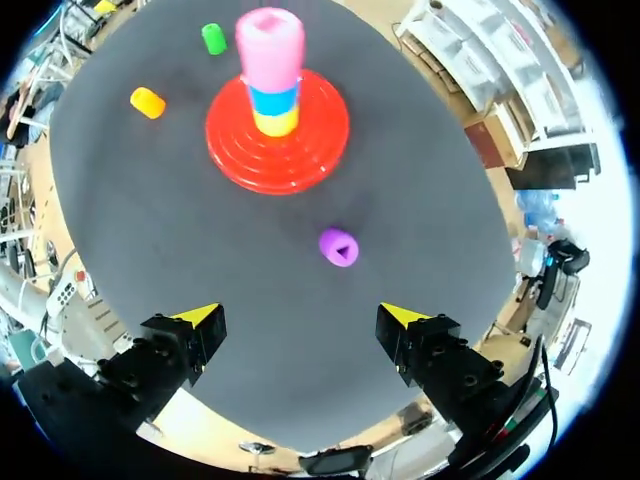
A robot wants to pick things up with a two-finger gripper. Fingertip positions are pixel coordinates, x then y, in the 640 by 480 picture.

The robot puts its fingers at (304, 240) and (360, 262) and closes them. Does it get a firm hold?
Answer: Yes

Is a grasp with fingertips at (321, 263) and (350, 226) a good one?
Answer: Yes

